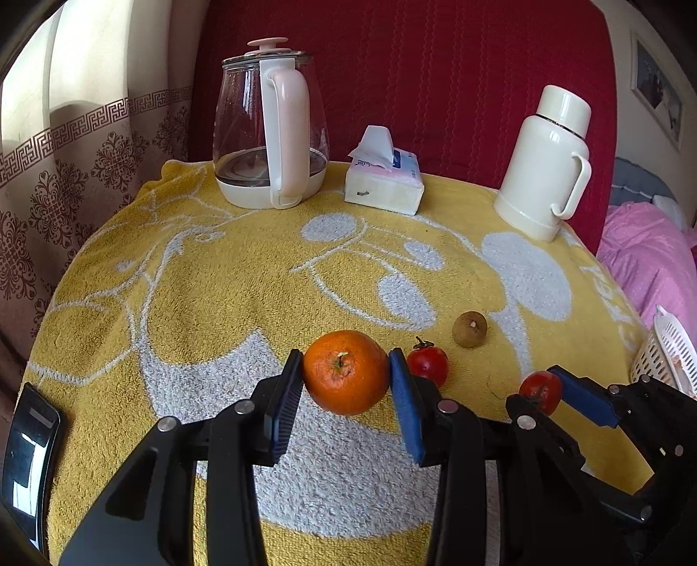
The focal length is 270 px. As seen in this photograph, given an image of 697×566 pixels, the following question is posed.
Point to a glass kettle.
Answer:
[270,131]

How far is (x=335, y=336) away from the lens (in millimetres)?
112

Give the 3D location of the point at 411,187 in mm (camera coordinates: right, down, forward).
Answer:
(76, -116, 291)

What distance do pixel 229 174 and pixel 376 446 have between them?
30.7cm

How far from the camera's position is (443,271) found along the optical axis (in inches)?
9.17

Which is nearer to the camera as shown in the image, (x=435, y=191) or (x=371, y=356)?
(x=371, y=356)

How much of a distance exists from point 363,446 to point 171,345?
0.139m

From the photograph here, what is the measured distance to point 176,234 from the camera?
227 mm

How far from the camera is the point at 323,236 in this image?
254 millimetres

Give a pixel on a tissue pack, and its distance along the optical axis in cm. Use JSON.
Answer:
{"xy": [384, 183], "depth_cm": 29.3}

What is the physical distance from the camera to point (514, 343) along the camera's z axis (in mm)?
186

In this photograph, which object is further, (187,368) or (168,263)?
(168,263)

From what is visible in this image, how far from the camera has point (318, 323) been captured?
0.609 ft

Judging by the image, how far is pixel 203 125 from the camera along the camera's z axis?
27.82 inches

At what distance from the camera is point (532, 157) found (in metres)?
0.281

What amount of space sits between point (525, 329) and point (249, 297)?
233mm

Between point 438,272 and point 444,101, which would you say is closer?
point 438,272

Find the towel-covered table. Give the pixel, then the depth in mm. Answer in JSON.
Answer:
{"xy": [218, 270], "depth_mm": 205}

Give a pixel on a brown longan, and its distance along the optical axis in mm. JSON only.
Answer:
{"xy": [469, 329], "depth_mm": 170}

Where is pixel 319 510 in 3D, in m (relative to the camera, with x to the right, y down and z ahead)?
(-0.013, 0.112, 0.099)

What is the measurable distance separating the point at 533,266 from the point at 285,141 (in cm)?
30.4

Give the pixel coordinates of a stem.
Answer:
(424,344)

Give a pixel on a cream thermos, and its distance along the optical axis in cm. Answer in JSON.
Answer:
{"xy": [547, 166], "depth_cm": 26.6}
